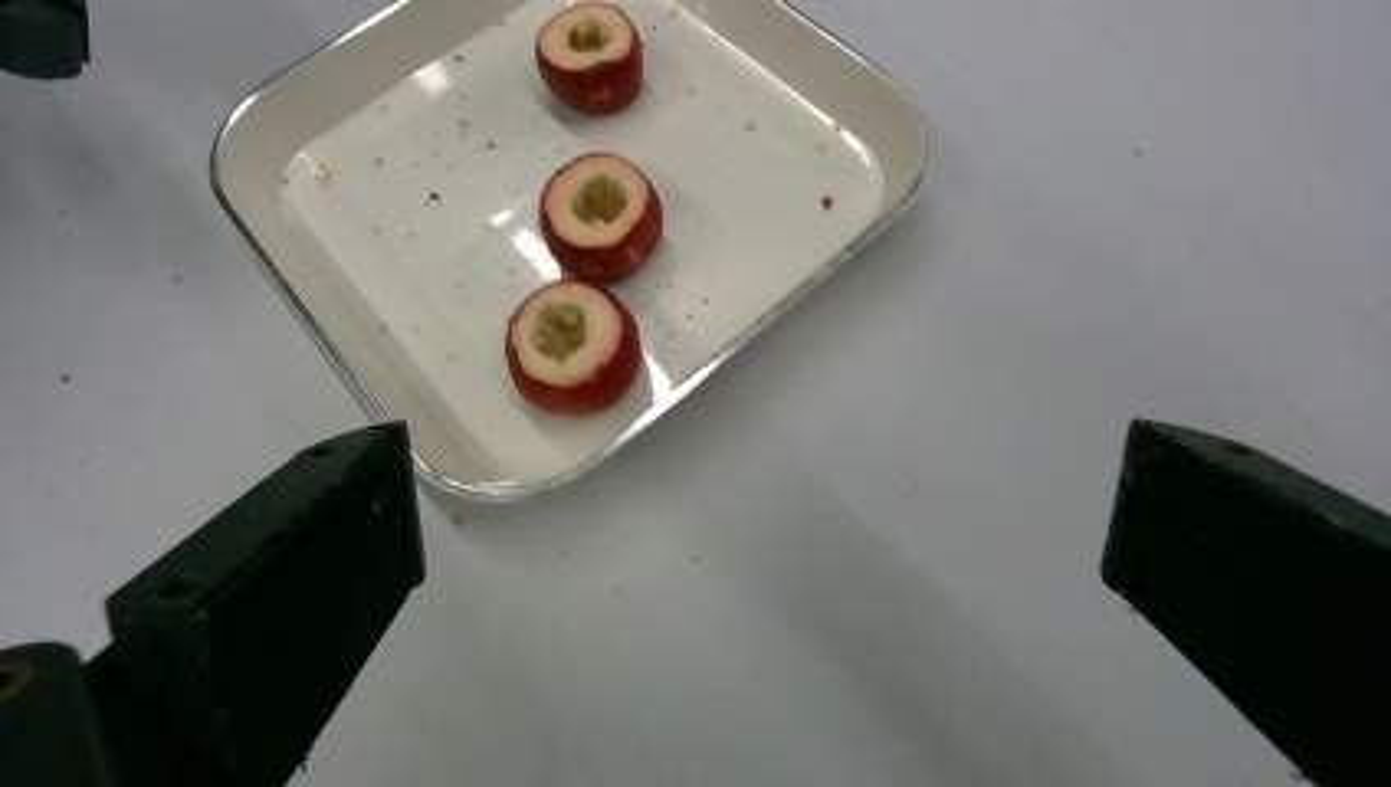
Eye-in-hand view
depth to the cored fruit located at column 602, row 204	179 mm.
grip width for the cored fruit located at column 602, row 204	29 mm.
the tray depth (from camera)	206 mm.
